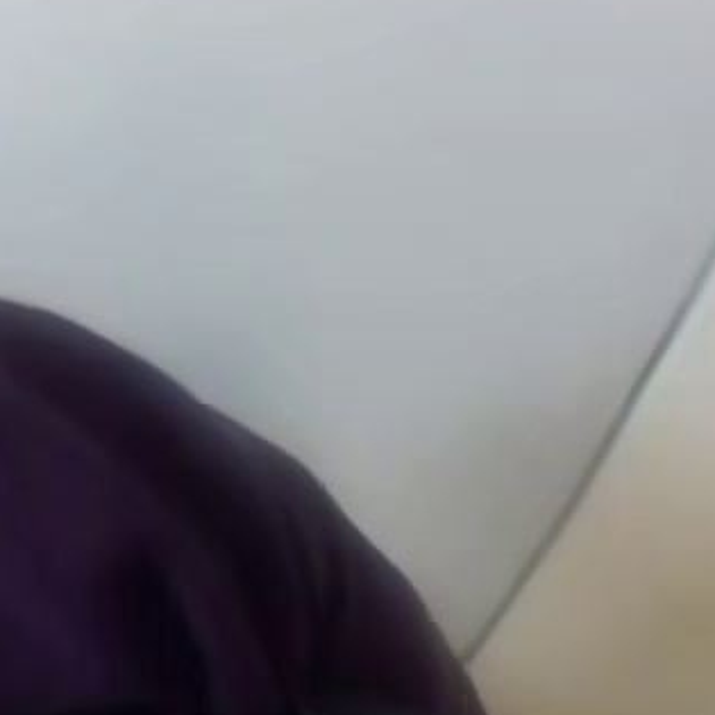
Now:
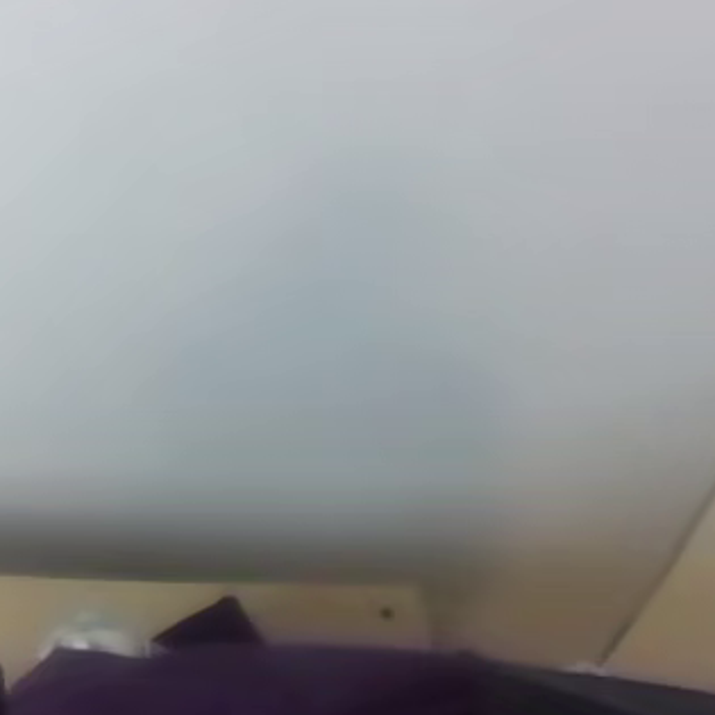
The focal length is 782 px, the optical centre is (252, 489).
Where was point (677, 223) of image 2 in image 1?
[449, 370]
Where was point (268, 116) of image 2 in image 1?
[32, 212]
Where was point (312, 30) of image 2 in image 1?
[87, 130]
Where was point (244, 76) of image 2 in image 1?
[14, 167]
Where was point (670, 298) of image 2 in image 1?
[436, 447]
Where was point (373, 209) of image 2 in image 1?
[124, 321]
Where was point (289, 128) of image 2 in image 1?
[50, 226]
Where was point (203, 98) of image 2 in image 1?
out of view
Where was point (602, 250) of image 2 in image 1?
[363, 390]
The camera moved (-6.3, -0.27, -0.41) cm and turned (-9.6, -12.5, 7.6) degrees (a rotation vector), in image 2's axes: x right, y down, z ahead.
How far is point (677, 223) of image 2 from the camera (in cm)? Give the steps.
In image 1: (449, 370)
Lens distortion: too large to triangulate
Depth by eye ≈ 41.0 cm
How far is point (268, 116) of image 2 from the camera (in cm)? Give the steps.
In image 1: (32, 212)
Lens distortion: too large to triangulate
Depth by eye ≈ 36.8 cm
